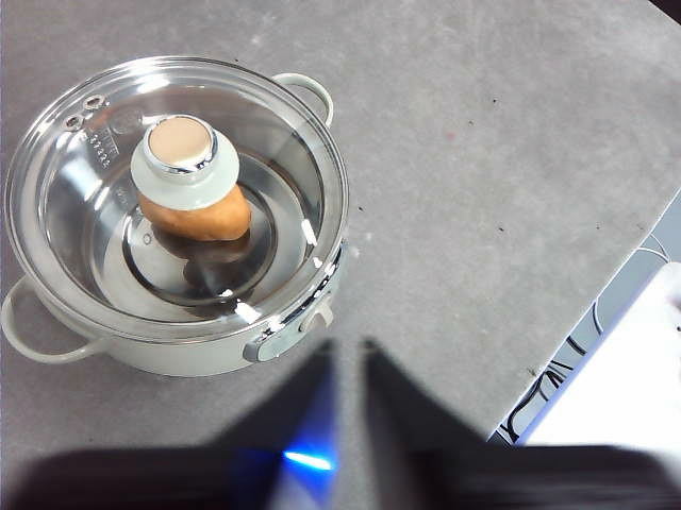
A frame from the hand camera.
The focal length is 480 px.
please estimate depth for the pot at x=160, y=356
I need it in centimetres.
35.1 centimetres
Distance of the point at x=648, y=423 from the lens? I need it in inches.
19.3 inches
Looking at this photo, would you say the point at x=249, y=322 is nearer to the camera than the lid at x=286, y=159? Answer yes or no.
yes
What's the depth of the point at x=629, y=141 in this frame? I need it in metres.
0.637 metres
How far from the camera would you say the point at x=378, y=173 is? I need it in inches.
22.0 inches
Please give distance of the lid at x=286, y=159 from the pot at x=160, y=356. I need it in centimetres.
20.0 centimetres
